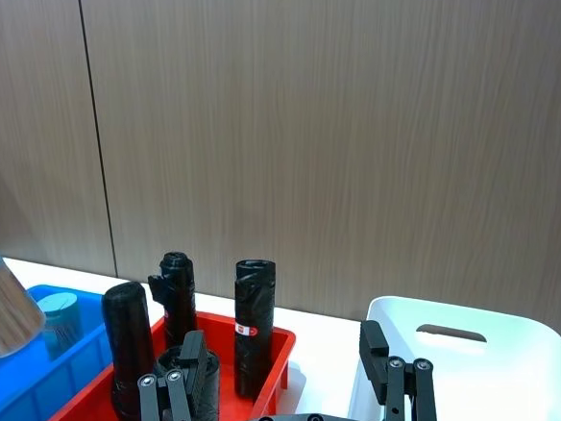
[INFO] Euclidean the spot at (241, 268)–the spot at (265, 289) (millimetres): 36
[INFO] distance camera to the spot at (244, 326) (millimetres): 427
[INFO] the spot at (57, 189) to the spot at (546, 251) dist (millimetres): 830
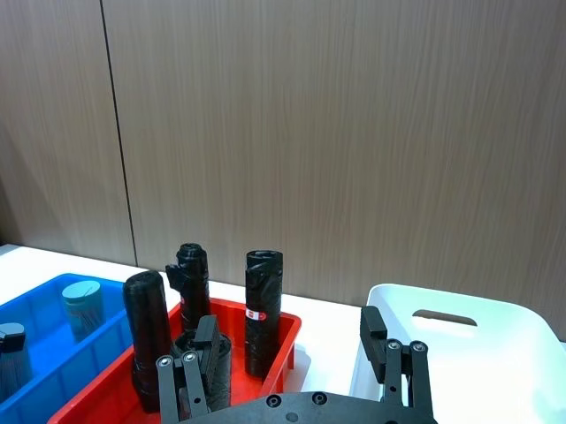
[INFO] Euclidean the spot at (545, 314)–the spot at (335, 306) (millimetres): 326
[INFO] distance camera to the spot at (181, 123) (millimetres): 623
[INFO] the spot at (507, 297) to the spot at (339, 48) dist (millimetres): 465
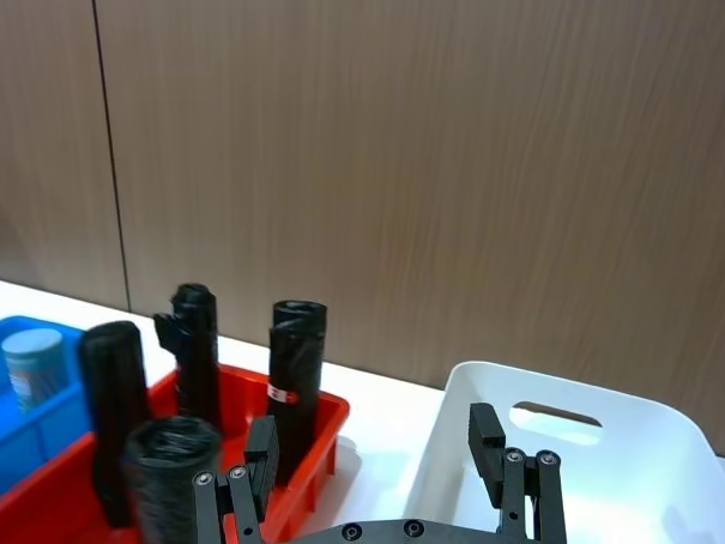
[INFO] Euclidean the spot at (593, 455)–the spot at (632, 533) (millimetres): 66
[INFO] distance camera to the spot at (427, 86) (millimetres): 486
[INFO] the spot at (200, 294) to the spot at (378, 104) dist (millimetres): 271
